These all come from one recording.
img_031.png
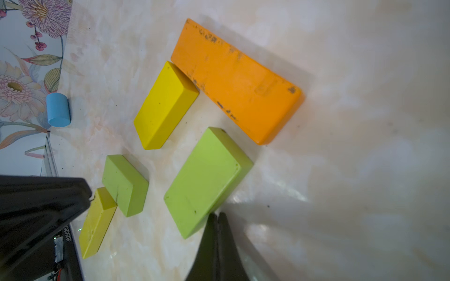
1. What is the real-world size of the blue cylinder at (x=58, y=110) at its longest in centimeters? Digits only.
6.4
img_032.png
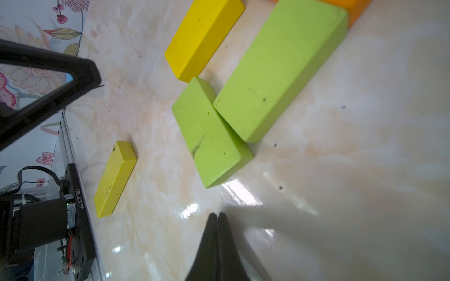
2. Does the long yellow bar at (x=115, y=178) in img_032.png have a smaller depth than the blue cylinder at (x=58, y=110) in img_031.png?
yes
